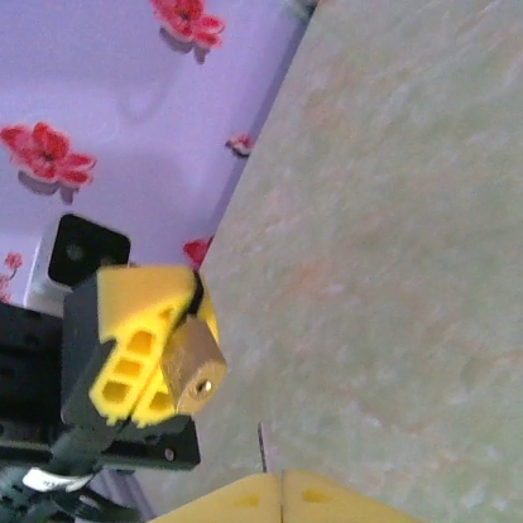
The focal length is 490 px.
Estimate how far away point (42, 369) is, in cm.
21.2
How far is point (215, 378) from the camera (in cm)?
16.5
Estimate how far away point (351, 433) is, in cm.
32.5
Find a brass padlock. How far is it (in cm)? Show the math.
Pixel: (195, 360)
Edge pixels: (177, 330), (208, 400)
Apparent span = sqrt((208 - 177)**2 + (400 - 330)**2) = 77 px
Actual span ~ 2.8 cm
Distance from the camera = focal length * actual span / apparent span = 490 * 2.8 / 77 = 17.8 cm
